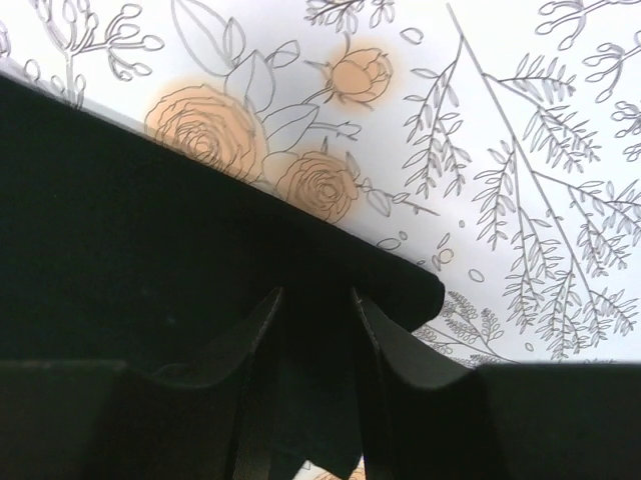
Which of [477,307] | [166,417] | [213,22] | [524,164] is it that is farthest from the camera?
[477,307]

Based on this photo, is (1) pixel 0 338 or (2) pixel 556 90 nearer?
(2) pixel 556 90

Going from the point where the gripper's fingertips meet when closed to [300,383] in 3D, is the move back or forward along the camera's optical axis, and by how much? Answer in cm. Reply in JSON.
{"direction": "forward", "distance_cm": 2.1}

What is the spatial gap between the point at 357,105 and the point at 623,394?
11.4 cm

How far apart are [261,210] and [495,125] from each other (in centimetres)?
8.6

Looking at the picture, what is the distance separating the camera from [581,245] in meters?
0.155

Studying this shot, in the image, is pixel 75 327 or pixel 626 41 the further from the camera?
pixel 75 327

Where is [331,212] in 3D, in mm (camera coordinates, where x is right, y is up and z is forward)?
(4, 12, 142)

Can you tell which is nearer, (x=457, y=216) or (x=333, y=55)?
(x=333, y=55)

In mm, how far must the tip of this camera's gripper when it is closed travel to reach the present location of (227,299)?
35

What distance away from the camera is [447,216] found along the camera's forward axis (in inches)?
5.76

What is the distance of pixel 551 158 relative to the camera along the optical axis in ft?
0.461

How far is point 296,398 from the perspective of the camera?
173 millimetres

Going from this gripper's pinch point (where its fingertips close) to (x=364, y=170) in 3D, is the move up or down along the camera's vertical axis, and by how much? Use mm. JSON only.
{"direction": "up", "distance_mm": 45}

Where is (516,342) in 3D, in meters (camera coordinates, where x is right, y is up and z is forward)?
(0.086, -0.043, 0.171)

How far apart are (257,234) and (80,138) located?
0.065 metres

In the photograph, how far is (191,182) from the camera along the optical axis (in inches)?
5.26

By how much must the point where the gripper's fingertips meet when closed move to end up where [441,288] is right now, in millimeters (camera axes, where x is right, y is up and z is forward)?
(49, 2, 6)

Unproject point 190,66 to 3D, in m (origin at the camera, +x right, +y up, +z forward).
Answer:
(-0.040, 0.055, 0.121)

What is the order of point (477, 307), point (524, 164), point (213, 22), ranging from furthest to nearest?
point (477, 307) → point (524, 164) → point (213, 22)

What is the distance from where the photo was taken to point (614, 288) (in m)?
0.164

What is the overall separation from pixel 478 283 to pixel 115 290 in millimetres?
141

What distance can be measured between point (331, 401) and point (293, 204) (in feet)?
0.302

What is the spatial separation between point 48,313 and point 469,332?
0.555ft

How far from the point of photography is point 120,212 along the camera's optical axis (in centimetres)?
13.6

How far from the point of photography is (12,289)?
0.144 metres

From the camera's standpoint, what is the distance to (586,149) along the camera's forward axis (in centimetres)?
14.0
